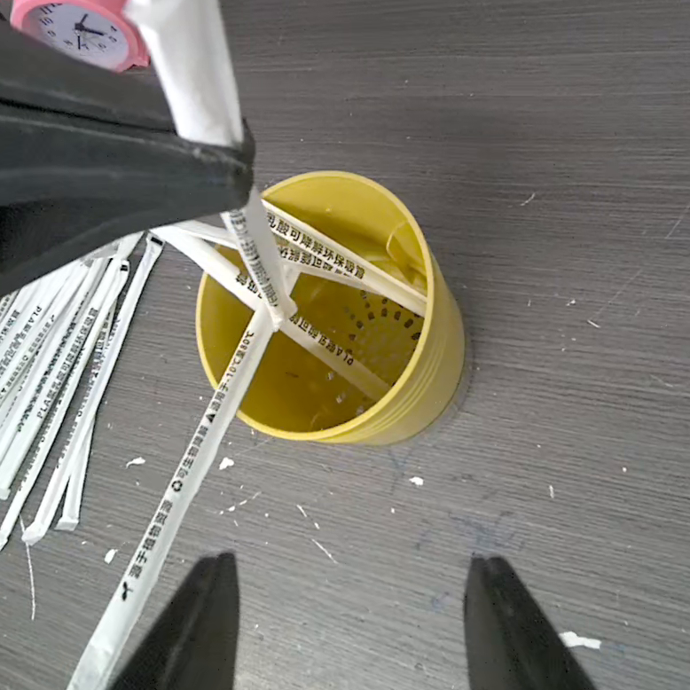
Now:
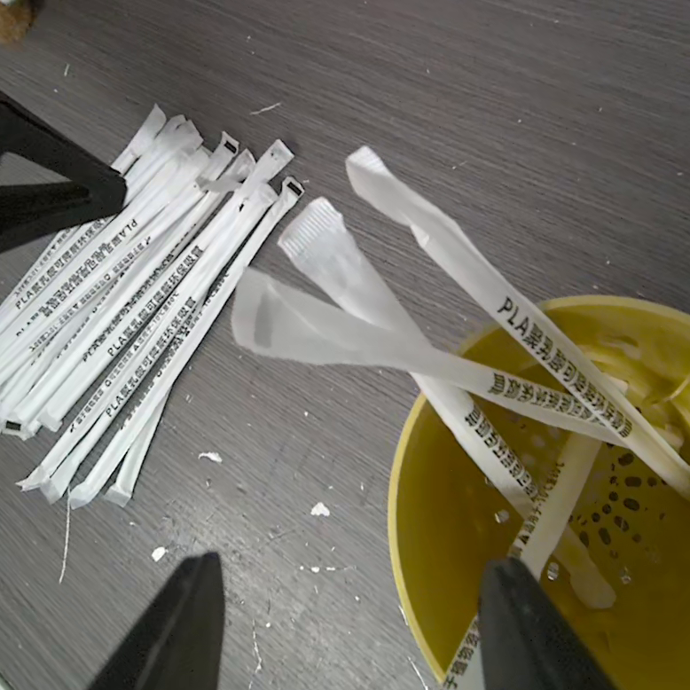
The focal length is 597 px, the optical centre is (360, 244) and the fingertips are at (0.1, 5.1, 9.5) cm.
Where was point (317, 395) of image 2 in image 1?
[206, 380]
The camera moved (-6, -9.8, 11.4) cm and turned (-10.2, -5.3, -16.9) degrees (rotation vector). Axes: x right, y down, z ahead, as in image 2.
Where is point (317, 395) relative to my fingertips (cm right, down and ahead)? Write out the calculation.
Same point in image 1: (206, 380)
Lens distortion: small
Without the rotation = (206, 380) rotated by (10.2, 5.3, 16.9) degrees = (249, 231)
Shift in y = 231 − 395 = -164 px
Pixels from centre = 231 − 244 = -13 px
Depth = (focal length × move down − pixels from centre × move ahead) / shift = (597 × (-9.8) − (-13) × 11.4) / (-164) = (-5850.6 − (-148.2)) / (-164) = -5702.4 / (-164) = 34.8 cm
Right of the camera ≈ -2.5 cm
Down from the camera ≈ 8.2 cm
From the fingertips = (right, down, depth) − fingertips = (-2.5, 8.2, 34.8) − (0.1, 5.1, 9.5) = (-2.6, 3.1, 25.3) cm
Is that point where the fingertips would close? no
